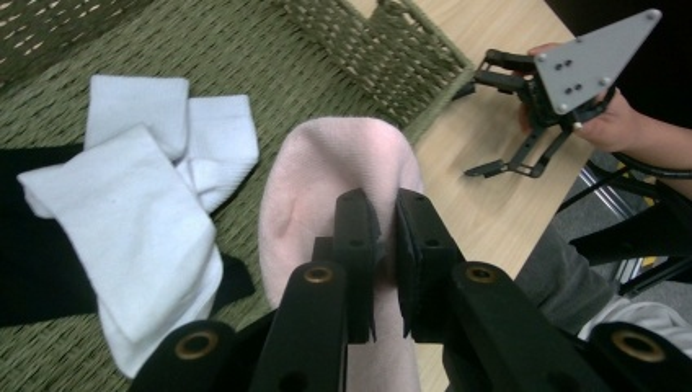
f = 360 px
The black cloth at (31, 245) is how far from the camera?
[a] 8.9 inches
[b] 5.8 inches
a
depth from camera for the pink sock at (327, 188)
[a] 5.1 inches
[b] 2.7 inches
a
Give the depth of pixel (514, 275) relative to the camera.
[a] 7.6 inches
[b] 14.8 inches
b
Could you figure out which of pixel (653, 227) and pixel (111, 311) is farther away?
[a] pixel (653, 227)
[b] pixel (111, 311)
a
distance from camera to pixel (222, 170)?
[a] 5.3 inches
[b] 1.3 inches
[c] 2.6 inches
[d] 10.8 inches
d
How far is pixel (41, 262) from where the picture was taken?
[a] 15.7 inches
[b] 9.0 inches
b
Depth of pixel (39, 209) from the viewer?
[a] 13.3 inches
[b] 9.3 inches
b
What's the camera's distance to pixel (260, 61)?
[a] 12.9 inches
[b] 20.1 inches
a
